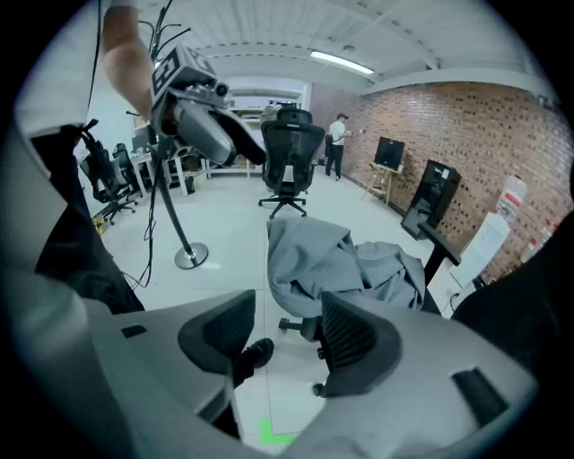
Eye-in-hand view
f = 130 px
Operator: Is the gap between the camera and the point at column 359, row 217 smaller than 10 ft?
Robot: Yep
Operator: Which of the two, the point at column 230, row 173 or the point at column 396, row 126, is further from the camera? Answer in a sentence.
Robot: Between the point at column 230, row 173 and the point at column 396, row 126, the object deeper in the scene is the point at column 230, row 173.
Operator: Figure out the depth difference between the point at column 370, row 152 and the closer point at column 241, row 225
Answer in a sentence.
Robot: With the point at column 241, row 225 set to zero depth, the point at column 370, row 152 sits at 4.2 ft.
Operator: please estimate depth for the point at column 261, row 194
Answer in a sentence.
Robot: The point at column 261, row 194 has a depth from the camera of 6.5 ft.
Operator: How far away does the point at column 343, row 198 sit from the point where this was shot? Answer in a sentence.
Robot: The scene depth at the point at column 343, row 198 is 7.3 ft.
